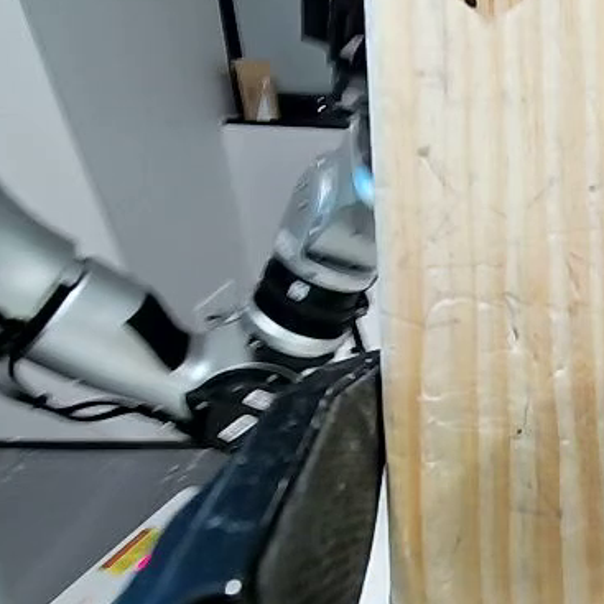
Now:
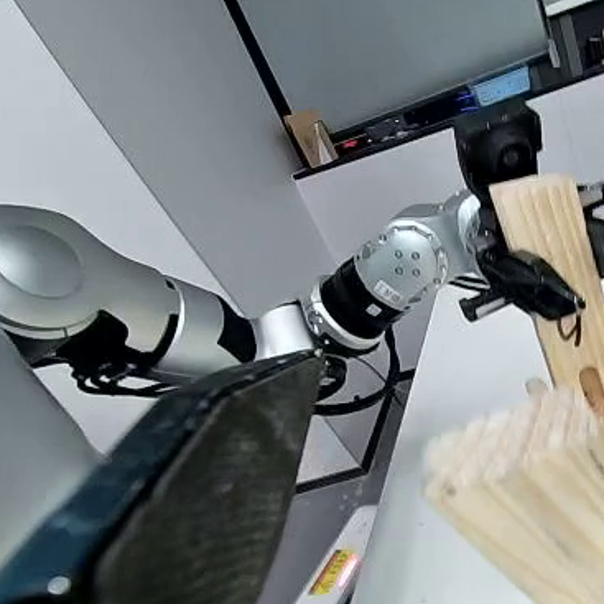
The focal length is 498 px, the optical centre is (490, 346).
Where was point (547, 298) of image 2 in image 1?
moved
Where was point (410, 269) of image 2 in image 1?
moved
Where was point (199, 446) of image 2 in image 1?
on the gripper
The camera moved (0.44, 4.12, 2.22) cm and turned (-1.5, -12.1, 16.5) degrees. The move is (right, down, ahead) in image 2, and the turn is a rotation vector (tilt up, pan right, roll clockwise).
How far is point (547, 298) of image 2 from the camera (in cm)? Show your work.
Match in image 1: it moved, so can't triangulate
Depth ≈ 24.6 cm
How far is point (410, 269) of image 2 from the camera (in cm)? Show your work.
Match in image 1: it moved, so can't triangulate
Depth ≈ 35.2 cm
